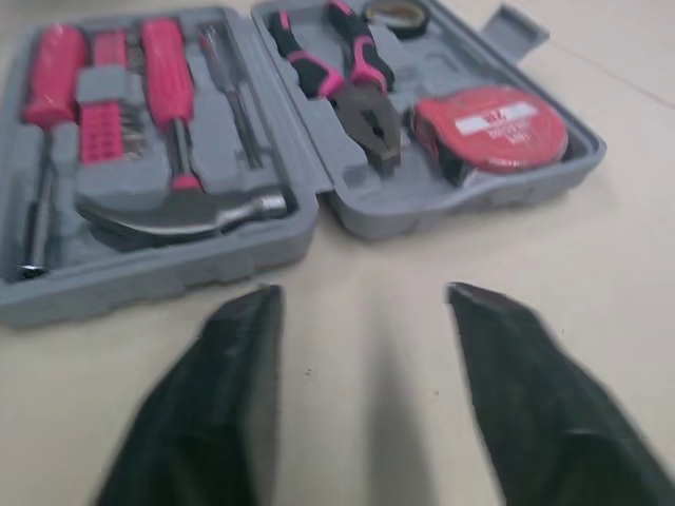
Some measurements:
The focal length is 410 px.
1. Tell me how far into the scene the spot at pixel x=285, y=89 sits, measured from the camera. Answer in cm.
20.4 cm
2. How far does the spot at pixel x=458, y=123 lie from the point of view of this shot (cm)?
18.2 cm
3. The spot at pixel x=544, y=183 is how far from the spot at pixel x=458, y=123 (cm)?
4.5 cm
